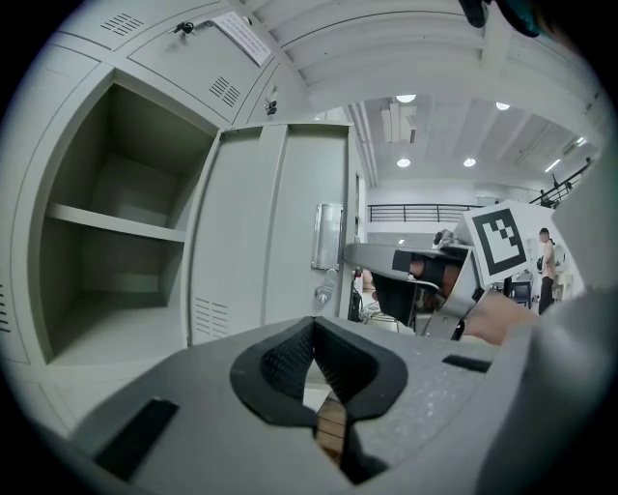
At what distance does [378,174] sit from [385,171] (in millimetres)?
357

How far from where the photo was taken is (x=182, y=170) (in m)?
0.38

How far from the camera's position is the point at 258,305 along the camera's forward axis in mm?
182

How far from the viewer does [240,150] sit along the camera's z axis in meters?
0.22

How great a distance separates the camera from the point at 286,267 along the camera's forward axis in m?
0.19

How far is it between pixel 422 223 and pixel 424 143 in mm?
2880

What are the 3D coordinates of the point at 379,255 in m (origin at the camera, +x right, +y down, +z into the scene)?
(0.069, 0.010, 0.136)

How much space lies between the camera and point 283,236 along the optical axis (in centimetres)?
19.6

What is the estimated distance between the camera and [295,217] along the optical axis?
19.8 centimetres

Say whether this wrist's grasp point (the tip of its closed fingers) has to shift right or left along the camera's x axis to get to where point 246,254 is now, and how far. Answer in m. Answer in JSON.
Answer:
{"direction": "left", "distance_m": 0.095}

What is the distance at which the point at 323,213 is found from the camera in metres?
0.19

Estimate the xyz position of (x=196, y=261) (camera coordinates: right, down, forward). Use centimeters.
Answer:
(-19.0, 2.6, 20.7)

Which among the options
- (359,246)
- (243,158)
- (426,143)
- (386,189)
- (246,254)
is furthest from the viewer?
(386,189)

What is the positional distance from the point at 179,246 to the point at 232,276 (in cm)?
20.0

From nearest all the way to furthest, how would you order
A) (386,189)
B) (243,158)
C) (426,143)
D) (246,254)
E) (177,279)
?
(246,254) → (243,158) → (177,279) → (426,143) → (386,189)

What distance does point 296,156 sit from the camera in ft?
0.68

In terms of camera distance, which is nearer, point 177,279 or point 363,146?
point 177,279

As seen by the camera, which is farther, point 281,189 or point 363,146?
point 363,146

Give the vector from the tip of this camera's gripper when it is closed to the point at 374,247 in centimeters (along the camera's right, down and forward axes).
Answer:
(5.7, -5.2, 3.2)

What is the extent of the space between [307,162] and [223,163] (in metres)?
0.16

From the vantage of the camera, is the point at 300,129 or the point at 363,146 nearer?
the point at 300,129

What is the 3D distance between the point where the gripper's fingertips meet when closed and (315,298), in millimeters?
74

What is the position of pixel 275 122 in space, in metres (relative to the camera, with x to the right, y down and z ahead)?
(-0.061, -0.218, 0.208)

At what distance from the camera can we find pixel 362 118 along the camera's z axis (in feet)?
10.28

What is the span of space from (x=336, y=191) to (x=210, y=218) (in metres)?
0.20

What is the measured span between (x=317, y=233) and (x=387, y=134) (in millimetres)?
5447

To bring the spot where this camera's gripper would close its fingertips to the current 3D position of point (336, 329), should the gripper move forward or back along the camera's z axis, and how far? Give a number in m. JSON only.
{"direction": "back", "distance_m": 0.023}
